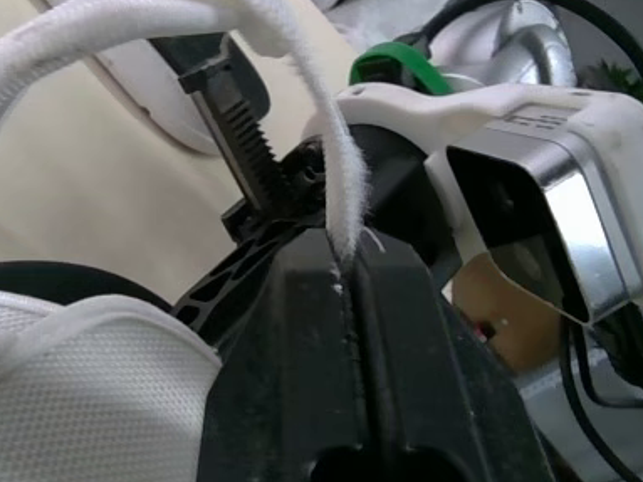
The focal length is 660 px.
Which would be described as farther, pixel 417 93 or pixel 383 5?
pixel 383 5

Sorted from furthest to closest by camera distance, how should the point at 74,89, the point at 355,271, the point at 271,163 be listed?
1. the point at 74,89
2. the point at 271,163
3. the point at 355,271

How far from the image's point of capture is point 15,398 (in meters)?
0.095

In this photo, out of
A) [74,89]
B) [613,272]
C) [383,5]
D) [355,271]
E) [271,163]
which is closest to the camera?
[355,271]

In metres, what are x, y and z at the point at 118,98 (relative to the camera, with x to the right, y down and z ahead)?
(-0.087, -0.061, 0.274)

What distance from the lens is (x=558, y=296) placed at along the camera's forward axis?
0.145 meters

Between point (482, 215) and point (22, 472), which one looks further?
point (482, 215)

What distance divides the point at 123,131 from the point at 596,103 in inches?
7.45

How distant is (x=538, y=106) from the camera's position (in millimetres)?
145

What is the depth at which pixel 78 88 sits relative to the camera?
0.256 m

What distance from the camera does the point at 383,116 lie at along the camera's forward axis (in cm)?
18.1

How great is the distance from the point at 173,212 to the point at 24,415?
0.553 feet

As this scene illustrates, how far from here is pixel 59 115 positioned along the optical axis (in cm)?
23.8

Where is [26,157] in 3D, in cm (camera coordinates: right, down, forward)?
(-9.8, -2.8, 21.1)

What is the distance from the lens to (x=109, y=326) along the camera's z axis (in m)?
0.114

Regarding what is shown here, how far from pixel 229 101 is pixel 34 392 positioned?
0.314ft

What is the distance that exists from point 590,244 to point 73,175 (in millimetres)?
168

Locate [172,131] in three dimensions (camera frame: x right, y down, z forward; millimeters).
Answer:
(-66, -48, 284)

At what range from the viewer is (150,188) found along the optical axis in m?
0.255

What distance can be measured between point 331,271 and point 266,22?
31 millimetres

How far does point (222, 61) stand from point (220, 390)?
0.120 metres

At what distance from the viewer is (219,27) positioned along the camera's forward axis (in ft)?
0.247

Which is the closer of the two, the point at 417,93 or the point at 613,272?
the point at 613,272
